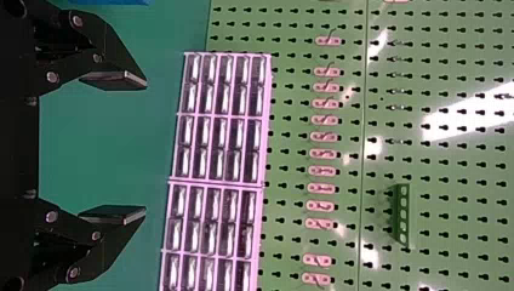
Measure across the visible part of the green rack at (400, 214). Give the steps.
Actual span ≈ 15.2 cm
Edges: (400, 184), (400, 243)
Span in the image = 243 - 184 = 59 px
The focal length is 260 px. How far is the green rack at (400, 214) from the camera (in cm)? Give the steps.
Depth = focal length · actual span / span in the image = 260 · 15.2 / 59 = 67.0 cm
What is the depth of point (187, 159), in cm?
63.5
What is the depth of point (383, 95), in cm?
76.5
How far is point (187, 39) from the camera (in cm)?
68.2
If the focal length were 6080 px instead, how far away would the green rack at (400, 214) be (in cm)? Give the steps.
Depth = focal length · actual span / span in the image = 6080 · 15.2 / 59 = 1566.4 cm
